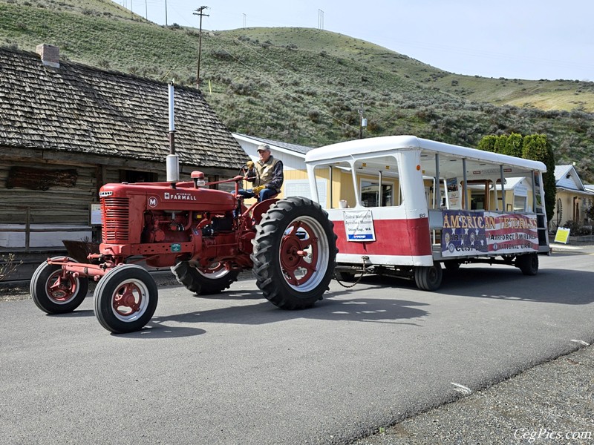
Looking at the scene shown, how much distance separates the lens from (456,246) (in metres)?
10.4

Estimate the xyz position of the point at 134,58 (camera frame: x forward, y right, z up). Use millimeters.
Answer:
(54250, -15686, 15901)

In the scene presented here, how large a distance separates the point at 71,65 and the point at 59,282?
10.2m

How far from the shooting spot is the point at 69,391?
420 cm

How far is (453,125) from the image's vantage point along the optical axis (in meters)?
47.2

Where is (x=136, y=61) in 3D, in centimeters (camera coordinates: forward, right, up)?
(5291, -1516, 1516)

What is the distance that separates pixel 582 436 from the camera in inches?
145

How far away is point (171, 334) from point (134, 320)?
0.44 meters

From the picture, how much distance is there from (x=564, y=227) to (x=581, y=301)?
2653 centimetres

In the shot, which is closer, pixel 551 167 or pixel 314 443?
pixel 314 443

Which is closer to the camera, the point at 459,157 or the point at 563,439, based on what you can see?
the point at 563,439

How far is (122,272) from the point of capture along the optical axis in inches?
240

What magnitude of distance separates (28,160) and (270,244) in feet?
27.0

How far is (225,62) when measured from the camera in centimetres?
6006

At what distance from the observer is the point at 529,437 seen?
11.9 feet

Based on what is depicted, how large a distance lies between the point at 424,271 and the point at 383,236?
951mm

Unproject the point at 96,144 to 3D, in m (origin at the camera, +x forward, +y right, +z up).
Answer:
(13.16, -4.69, 1.82)

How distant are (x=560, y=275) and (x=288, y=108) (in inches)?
1316

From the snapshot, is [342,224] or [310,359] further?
[342,224]

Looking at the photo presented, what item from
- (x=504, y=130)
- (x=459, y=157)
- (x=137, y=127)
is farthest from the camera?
(x=504, y=130)

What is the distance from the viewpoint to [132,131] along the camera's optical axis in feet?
47.5

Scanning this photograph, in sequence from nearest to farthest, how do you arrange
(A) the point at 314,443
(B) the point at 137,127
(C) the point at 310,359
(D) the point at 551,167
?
(A) the point at 314,443 → (C) the point at 310,359 → (B) the point at 137,127 → (D) the point at 551,167

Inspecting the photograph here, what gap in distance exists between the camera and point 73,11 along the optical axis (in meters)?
69.2
